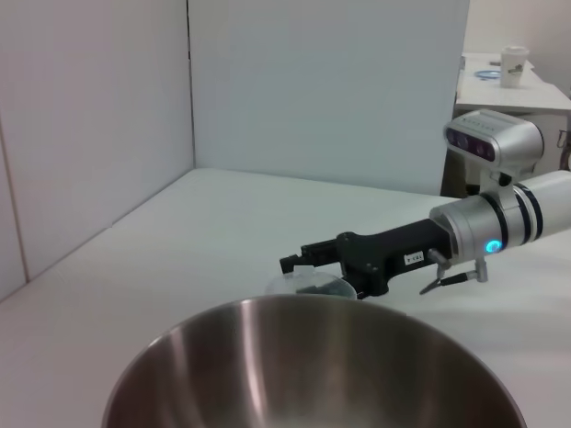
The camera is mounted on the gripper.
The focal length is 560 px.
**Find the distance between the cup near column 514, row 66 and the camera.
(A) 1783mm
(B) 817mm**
(A) 1783mm

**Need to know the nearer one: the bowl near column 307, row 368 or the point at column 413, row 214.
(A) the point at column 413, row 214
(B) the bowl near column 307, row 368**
(B) the bowl near column 307, row 368

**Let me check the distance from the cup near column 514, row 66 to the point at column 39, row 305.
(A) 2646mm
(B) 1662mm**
(B) 1662mm

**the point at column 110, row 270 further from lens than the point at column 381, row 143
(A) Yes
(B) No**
(B) No

